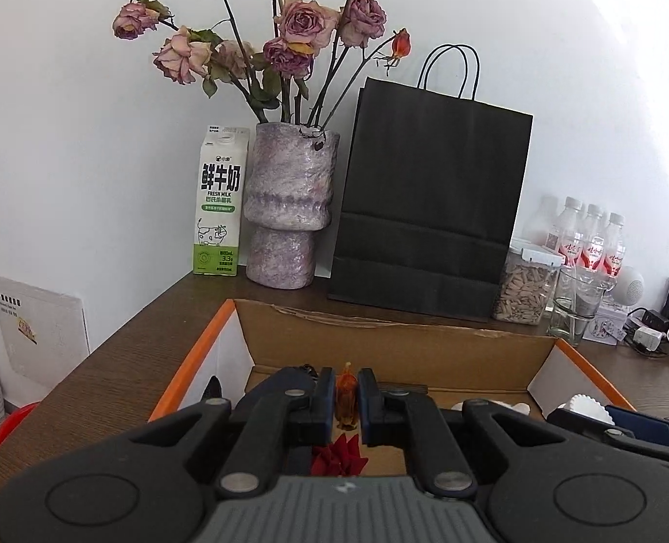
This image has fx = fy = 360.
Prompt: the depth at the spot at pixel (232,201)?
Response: 52.6 centimetres or so.

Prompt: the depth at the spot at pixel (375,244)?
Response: 51.0 centimetres or so.

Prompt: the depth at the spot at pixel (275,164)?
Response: 47.7 centimetres or so.

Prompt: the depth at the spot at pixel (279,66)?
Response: 38.0 centimetres or so.

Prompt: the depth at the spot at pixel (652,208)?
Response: 55.4 centimetres or so.

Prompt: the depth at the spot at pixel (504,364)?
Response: 32.7 centimetres or so.

